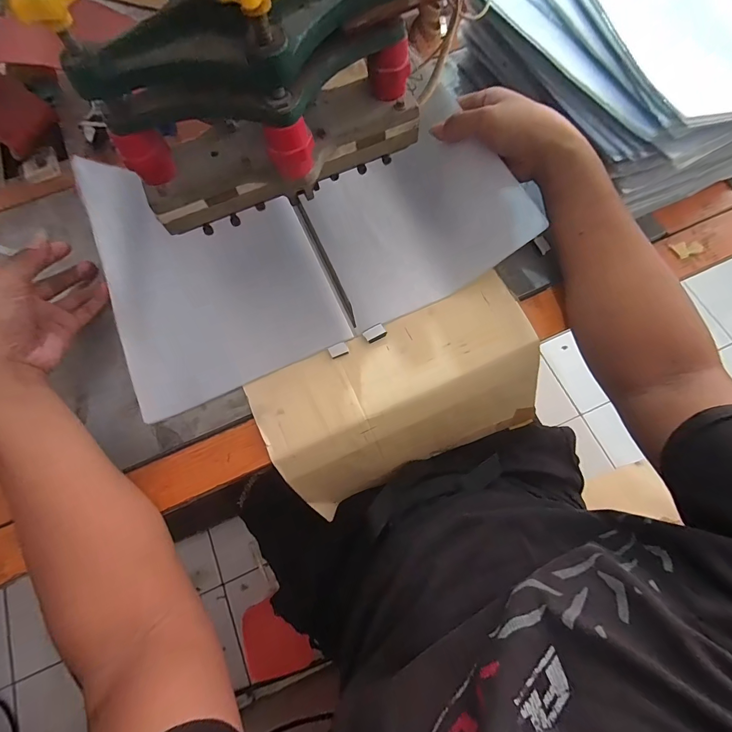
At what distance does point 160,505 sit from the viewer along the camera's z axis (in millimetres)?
350

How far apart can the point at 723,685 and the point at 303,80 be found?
425 millimetres

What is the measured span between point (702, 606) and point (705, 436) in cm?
11.9

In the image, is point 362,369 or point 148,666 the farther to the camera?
point 362,369

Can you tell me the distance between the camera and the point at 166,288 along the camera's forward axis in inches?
16.14

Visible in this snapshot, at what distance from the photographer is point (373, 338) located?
1.264ft

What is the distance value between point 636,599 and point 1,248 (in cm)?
73.6

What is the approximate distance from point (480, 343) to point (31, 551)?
43.2 centimetres

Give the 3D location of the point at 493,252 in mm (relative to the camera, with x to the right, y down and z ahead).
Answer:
(141, -126, 400)

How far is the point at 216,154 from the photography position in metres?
0.33

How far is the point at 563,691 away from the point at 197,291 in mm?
461

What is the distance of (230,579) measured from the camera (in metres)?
1.11

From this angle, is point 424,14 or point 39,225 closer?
point 424,14

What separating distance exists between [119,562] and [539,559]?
1.131 feet

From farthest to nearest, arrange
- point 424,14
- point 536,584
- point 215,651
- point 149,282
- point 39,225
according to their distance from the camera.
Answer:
point 39,225 → point 149,282 → point 424,14 → point 215,651 → point 536,584

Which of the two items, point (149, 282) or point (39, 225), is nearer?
point (149, 282)

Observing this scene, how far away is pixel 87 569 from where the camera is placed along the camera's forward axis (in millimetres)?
286

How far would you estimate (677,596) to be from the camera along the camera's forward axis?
8.58 inches

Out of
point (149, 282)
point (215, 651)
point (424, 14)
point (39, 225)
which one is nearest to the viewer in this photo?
point (215, 651)

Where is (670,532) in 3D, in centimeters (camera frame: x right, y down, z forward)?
(22.3, 12.2, 26.4)

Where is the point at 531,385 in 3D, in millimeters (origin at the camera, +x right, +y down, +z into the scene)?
(200, 24, 436)

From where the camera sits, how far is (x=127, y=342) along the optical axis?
38.0cm

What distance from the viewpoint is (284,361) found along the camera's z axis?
0.40 metres
